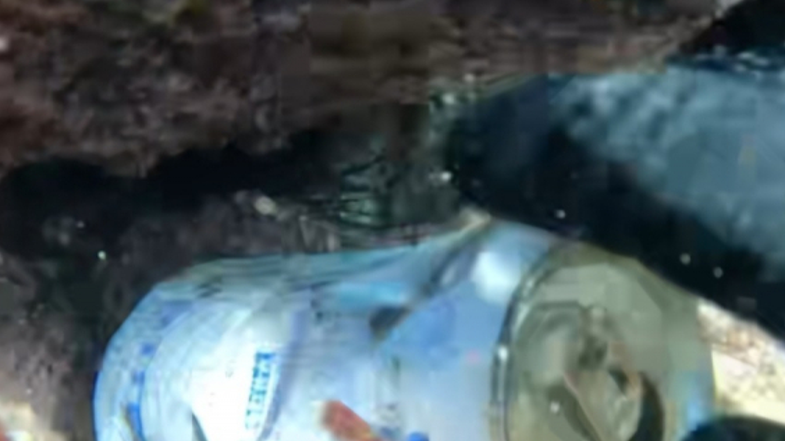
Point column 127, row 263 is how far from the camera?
roughly 245 mm
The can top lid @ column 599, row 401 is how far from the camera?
roughly 228 mm
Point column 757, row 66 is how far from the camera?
roughly 208 mm
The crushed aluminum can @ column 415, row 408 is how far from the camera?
roughly 212 mm
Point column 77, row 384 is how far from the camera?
roughly 243 mm
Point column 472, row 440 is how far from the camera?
roughly 209 mm
